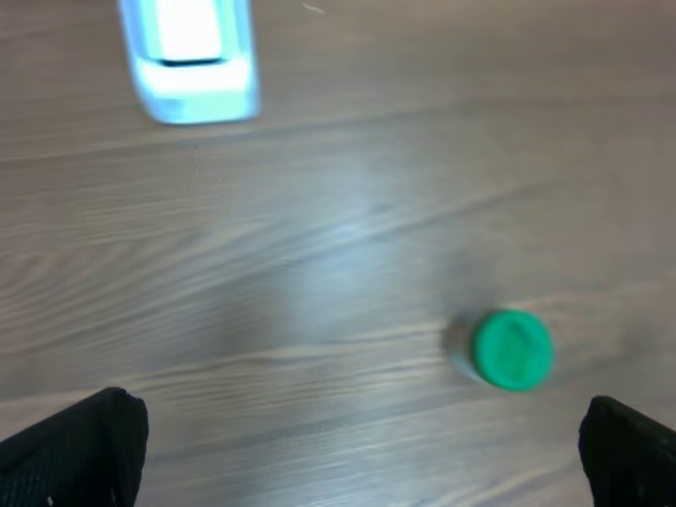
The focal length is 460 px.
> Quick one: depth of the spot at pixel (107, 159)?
Estimated at 43.7 centimeters.
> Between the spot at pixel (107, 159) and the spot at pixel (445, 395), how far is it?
That's roughly 39.3 centimeters.
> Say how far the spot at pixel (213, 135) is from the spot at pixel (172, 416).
Close to 26.4 centimeters.
